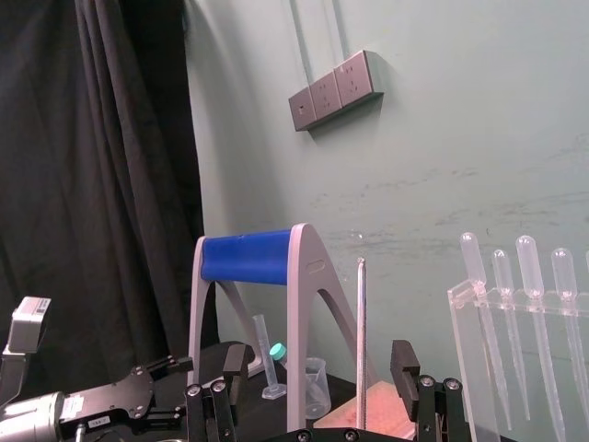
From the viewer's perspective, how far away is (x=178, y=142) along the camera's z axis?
125.2cm

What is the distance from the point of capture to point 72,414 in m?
0.401

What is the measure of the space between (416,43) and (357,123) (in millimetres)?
200

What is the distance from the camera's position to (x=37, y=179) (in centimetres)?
109.9

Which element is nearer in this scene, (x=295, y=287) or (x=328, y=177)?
(x=295, y=287)

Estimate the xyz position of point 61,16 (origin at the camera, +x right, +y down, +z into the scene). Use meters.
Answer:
(-0.765, -0.681, 1.161)

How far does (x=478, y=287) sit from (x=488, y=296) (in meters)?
0.012

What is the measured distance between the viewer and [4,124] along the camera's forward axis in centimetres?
107.0

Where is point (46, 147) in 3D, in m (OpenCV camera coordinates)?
(-0.780, -0.246, 1.113)

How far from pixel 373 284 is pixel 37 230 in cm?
100.7

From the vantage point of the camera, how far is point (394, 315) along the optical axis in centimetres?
83.2

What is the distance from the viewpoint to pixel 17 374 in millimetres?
355

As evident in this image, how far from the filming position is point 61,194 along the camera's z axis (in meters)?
1.124

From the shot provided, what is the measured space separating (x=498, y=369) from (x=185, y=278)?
2.740ft

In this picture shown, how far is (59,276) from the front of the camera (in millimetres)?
1111

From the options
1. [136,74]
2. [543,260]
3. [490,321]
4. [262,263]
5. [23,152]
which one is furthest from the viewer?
[23,152]

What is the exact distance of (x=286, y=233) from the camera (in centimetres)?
44.5

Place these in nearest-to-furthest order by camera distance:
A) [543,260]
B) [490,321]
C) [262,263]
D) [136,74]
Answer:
[490,321] → [262,263] → [543,260] → [136,74]

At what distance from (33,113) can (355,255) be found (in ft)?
3.484

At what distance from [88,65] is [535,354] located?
51.77 inches

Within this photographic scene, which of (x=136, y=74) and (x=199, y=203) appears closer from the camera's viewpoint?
(x=136, y=74)

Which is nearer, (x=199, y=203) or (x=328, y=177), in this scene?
(x=328, y=177)

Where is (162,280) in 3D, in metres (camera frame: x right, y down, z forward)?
(-0.361, 0.142, 0.963)
